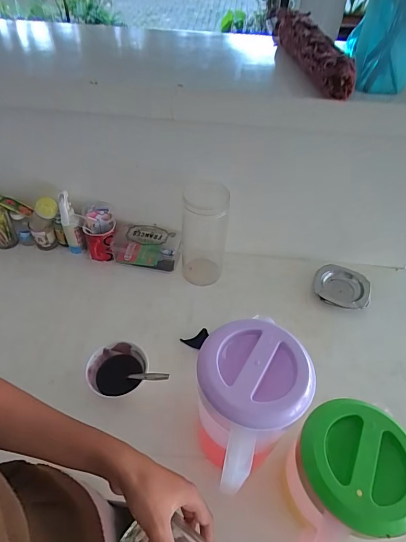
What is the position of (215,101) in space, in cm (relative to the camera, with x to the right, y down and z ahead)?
(2.0, -27.0, 54.5)

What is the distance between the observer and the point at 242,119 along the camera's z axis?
0.588 metres

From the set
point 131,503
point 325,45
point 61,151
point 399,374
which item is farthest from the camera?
point 61,151

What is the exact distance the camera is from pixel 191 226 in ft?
2.523

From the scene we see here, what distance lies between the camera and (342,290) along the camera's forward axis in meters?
0.751

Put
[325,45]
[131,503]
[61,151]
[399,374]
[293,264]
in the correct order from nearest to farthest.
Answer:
[131,503] < [325,45] < [399,374] < [61,151] < [293,264]

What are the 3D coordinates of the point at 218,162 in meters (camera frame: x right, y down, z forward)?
(0.031, -0.222, 0.697)

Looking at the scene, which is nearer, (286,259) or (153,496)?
(153,496)

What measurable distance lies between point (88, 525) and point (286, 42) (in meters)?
0.870

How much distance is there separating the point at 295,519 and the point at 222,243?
53.3cm

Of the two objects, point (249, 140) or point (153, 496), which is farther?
point (249, 140)

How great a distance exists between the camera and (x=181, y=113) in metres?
0.581

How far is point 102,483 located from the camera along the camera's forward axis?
0.477 metres

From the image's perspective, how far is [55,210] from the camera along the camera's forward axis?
0.734 m

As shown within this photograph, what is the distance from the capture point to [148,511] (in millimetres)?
320

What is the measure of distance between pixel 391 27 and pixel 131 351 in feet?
2.149

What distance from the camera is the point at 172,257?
0.745 meters

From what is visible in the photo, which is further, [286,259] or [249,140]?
[286,259]

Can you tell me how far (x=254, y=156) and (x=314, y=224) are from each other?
0.246 meters

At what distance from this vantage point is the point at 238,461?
351 millimetres

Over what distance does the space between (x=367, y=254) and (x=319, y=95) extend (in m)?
0.419

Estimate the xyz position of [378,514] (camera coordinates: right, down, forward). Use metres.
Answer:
(0.182, 0.251, 0.353)

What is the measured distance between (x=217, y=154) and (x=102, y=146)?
0.225m
